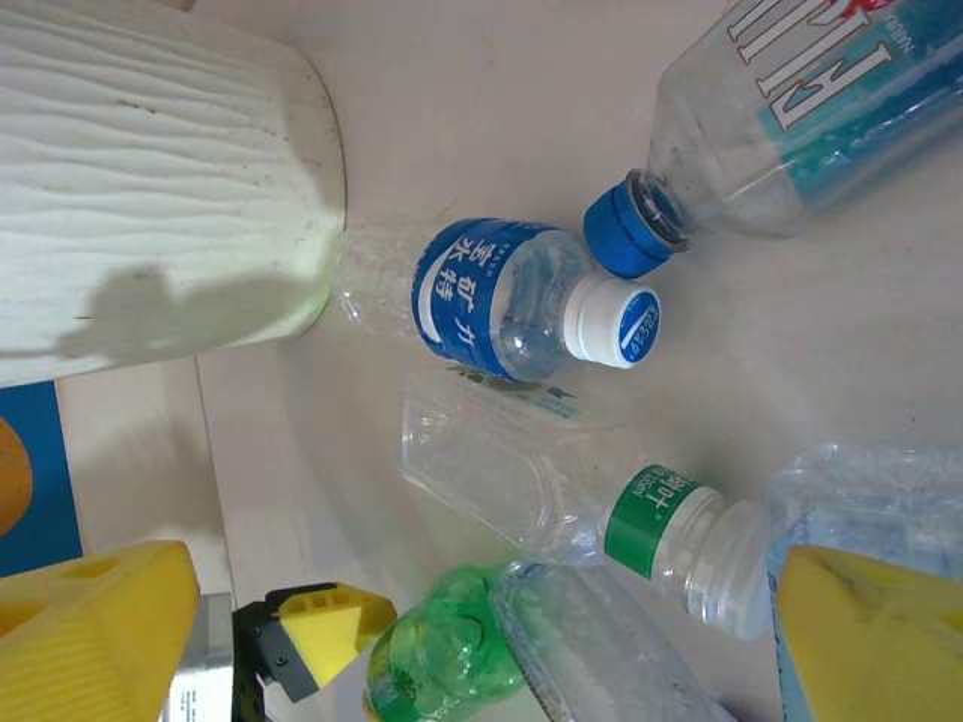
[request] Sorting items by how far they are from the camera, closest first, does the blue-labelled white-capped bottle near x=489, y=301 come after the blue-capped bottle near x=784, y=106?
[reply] yes
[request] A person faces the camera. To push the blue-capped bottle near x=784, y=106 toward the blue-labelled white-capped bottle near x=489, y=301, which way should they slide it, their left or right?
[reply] right
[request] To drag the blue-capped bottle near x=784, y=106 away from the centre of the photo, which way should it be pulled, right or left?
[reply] right
